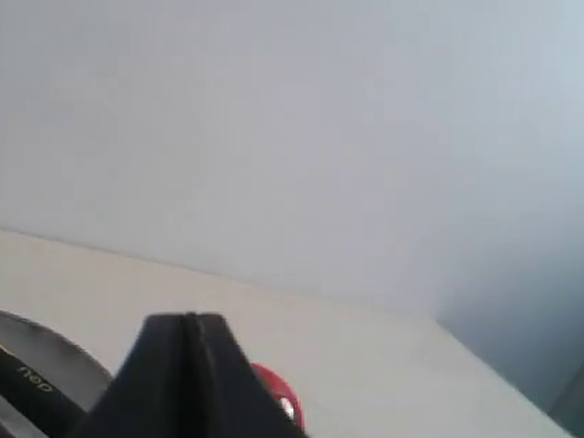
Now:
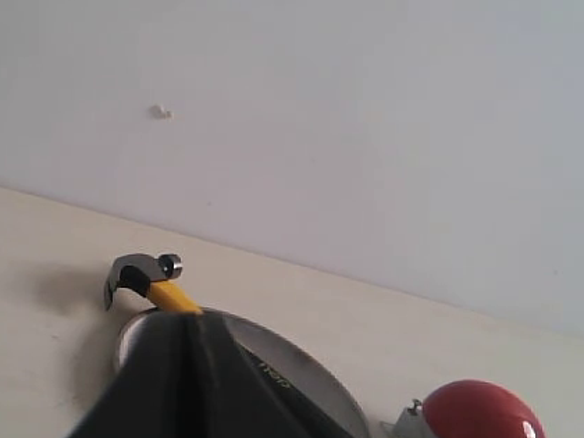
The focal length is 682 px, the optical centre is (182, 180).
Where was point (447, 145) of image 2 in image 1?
[221, 125]
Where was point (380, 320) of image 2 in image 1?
[155, 300]
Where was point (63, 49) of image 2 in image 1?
out of view
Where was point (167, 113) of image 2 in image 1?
out of view
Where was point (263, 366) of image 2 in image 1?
[23, 369]
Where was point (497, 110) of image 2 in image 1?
[266, 92]
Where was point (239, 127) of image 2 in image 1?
[8, 101]
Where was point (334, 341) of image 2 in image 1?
[107, 327]
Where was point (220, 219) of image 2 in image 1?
out of view
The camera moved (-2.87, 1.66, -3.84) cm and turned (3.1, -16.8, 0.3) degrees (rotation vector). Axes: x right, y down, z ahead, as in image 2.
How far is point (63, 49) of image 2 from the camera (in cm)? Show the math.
Match in image 1: out of view, so can't triangulate
Estimated depth ≈ 63.3 cm
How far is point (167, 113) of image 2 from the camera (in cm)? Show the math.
Match in image 1: out of view, so can't triangulate
Estimated depth ≈ 67.9 cm
